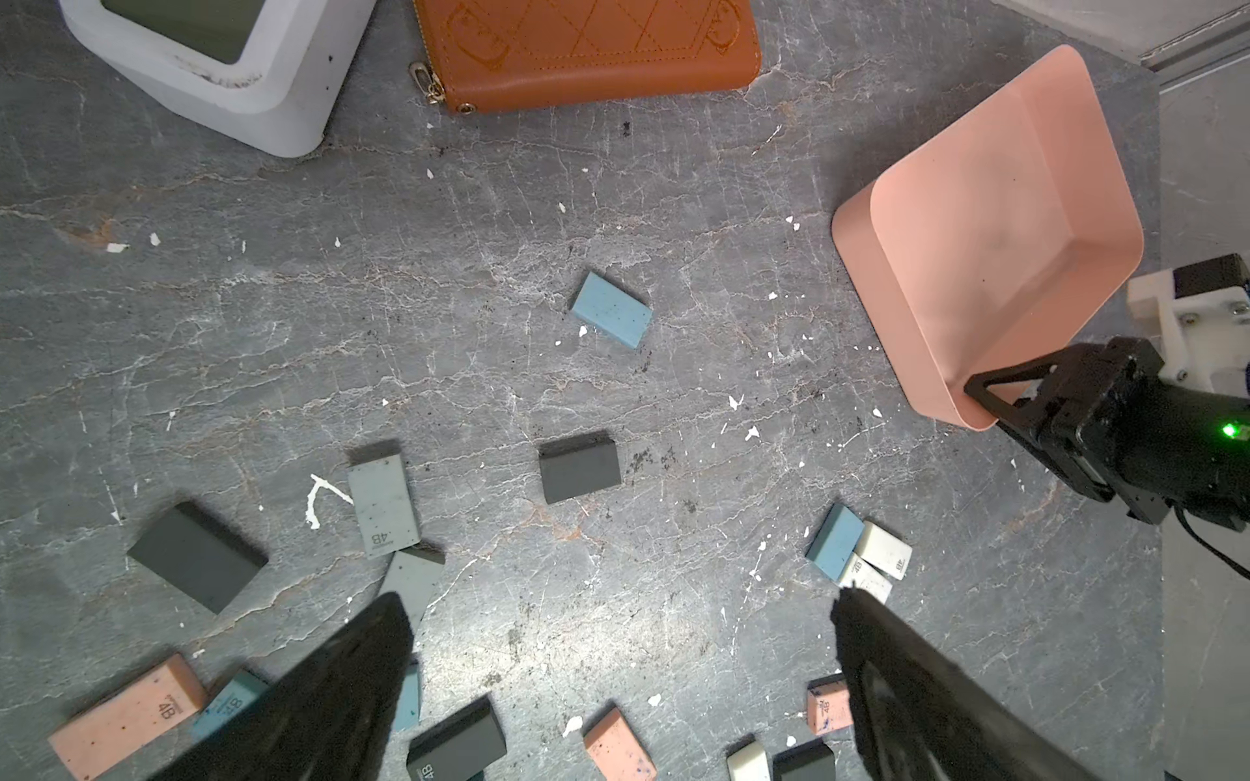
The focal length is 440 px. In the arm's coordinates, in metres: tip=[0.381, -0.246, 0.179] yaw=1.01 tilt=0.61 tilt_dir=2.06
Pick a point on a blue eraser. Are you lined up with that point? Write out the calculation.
Blue eraser: pixel (611, 317)
Where the gripper would land if it went straight down: (529, 486)
Gap right in the image ≈ 0.044 m
Gap up in the image ≈ 0.089 m
Image right, in the arm's axes = (cos(yaw), sin(yaw)) = (cos(1.01), sin(1.01)) = (0.532, 0.847)
Image up, in the arm's axes = (-sin(yaw), cos(yaw)) = (-0.847, 0.532)
Move = gap right × image right + gap up × image up = 0.044 × (0.532, 0.847) + 0.089 × (-0.847, 0.532) = (-0.052, 0.085) m
New position = tip + move = (0.381, -0.246) + (-0.052, 0.085) = (0.329, -0.161) m
Length of the move = √((-0.052)² + 0.085²) = 0.100 m
Lined up (within 0.02 m)? 0.100 ≥ 0.02, so no
